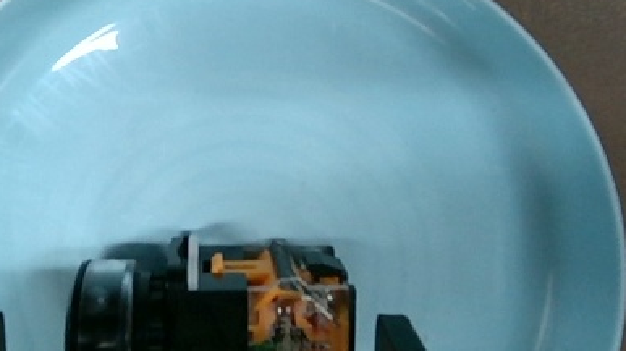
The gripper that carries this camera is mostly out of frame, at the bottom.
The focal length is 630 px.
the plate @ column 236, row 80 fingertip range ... 7 cm
